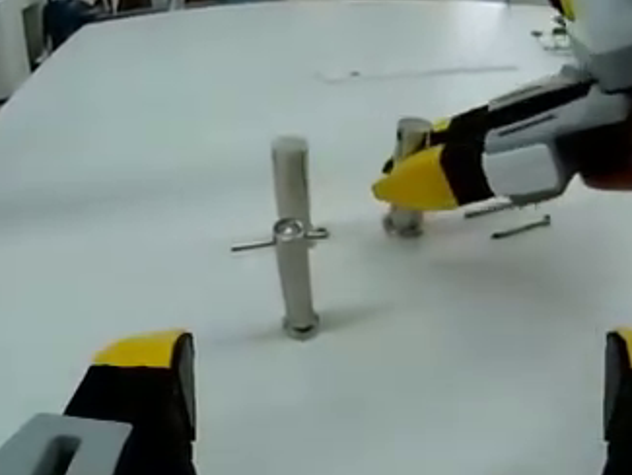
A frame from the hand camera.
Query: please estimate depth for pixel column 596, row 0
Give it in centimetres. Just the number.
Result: 10.7
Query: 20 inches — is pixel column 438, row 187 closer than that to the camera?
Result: yes
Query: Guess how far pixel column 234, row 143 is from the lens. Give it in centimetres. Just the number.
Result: 34.4
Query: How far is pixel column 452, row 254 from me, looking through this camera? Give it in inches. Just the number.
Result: 9.4
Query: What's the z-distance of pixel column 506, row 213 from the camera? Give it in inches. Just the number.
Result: 10.4
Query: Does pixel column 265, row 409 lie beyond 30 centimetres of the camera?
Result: no
